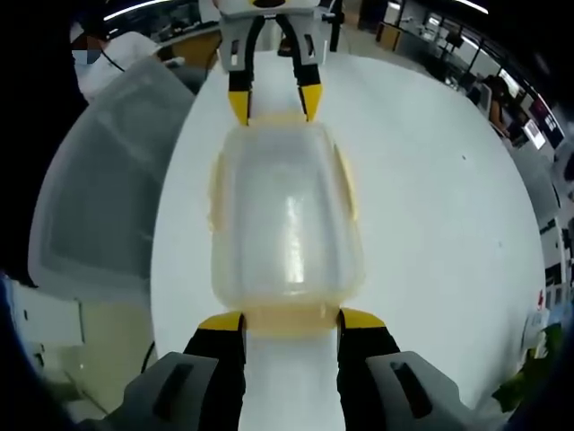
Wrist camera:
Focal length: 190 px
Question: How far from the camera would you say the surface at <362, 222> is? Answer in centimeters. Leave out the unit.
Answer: 22.0

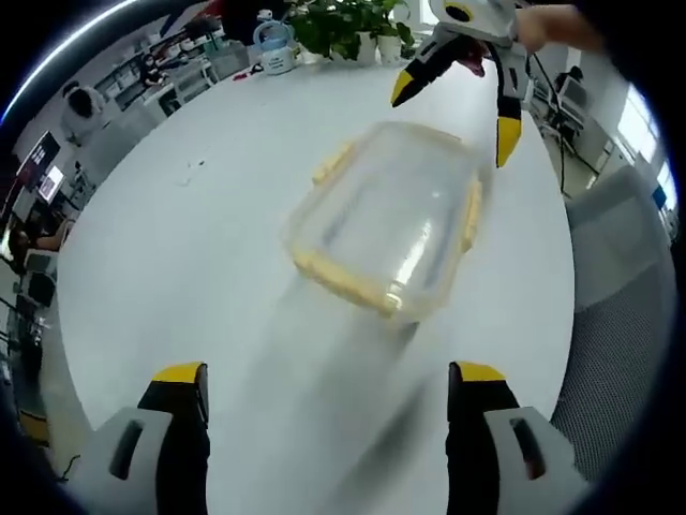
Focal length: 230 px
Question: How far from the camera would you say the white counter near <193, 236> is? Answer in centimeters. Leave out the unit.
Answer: 24.2

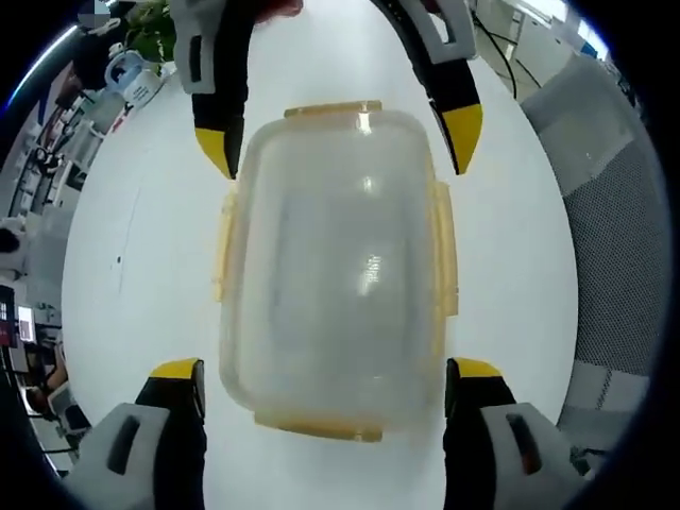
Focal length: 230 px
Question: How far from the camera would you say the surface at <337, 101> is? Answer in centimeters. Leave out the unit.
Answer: 20.9

